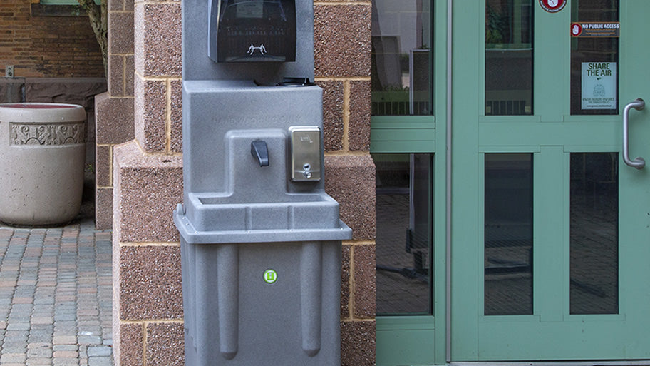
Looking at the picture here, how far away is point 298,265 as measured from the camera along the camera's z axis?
4426mm

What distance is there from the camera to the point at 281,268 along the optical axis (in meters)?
4.42

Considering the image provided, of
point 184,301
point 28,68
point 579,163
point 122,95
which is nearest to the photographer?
point 184,301

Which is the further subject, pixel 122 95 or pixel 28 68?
pixel 28 68

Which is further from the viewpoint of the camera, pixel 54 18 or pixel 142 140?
pixel 54 18

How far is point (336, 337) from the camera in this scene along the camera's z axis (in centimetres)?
453

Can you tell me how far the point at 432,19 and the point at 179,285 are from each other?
1840 millimetres

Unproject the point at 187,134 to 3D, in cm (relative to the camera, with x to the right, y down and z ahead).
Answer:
(-58, -20, 460)

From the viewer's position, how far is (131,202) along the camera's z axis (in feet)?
16.2

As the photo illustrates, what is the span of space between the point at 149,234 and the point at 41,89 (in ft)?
31.6

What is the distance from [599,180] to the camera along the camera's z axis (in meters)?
5.74

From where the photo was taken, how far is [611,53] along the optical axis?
5.72 m

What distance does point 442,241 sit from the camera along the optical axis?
562cm

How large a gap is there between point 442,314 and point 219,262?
1.71m

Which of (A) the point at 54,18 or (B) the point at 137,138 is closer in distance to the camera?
(B) the point at 137,138

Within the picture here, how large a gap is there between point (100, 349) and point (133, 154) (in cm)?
140

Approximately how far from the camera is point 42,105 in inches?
424

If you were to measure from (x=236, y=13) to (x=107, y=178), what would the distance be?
6097mm

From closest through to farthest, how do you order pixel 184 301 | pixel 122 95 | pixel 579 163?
pixel 184 301 < pixel 579 163 < pixel 122 95

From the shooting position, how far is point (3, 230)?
33.6 ft

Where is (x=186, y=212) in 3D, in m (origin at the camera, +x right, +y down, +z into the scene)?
(-0.60, 0.13, 4.75)

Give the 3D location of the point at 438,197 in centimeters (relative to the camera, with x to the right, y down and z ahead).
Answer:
(57, 8, 559)

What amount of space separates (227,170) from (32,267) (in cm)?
451
